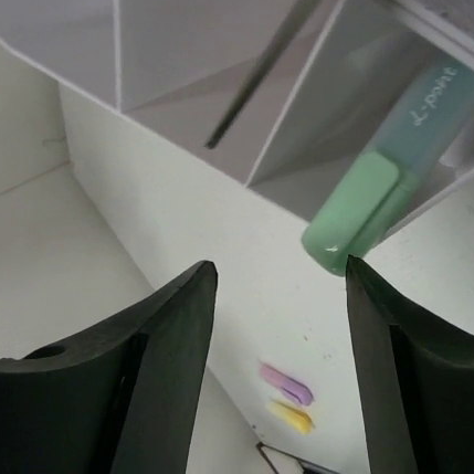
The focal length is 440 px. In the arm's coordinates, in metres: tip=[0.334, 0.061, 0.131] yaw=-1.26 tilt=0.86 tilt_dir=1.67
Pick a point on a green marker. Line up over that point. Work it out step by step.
Green marker: at (381, 196)
Going straight down, the gripper lands at: (310, 248)
Error right in the picture ~ 0.013 m
Error up in the picture ~ 0.020 m
Picture right, in the arm's axes = (cos(yaw), sin(yaw)) = (cos(-1.26), sin(-1.26)) = (0.306, -0.952)
Picture up, in the arm's axes = (-sin(yaw), cos(yaw)) = (0.952, 0.306)
Move = error right * picture right + error up * picture up = 0.013 * (0.306, -0.952) + 0.020 * (0.952, 0.306) = (0.023, -0.006) m
Goal = tip + move = (0.334, 0.061) + (0.023, -0.006) = (0.357, 0.055) m
Length of the move = sqrt(0.023**2 + (-0.006)**2) = 0.024 m
Lined up before the move (within 0.02 m)? 0.024 >= 0.02, so no
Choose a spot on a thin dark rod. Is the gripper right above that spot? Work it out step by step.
Thin dark rod: at (273, 54)
Going straight down, the gripper lands at: (310, 248)
Error right in the picture ~ 0.018 m (measured parallel to the ground, though from here the point appears left of the landing spot)
Error up in the picture ~ 0.081 m
Picture right, in the arm's axes = (cos(yaw), sin(yaw)) = (cos(-1.26), sin(-1.26)) = (0.306, -0.952)
Picture up, in the arm's axes = (-sin(yaw), cos(yaw)) = (0.952, 0.306)
Move = error right * picture right + error up * picture up = 0.018 * (0.306, -0.952) + 0.081 * (0.952, 0.306) = (0.083, 0.008) m
Goal = tip + move = (0.334, 0.061) + (0.083, 0.008) = (0.417, 0.069) m
Length of the move = sqrt(0.083**2 + 0.008**2) = 0.083 m
Lined up (within 0.02 m)? 0.083 >= 0.02, so no
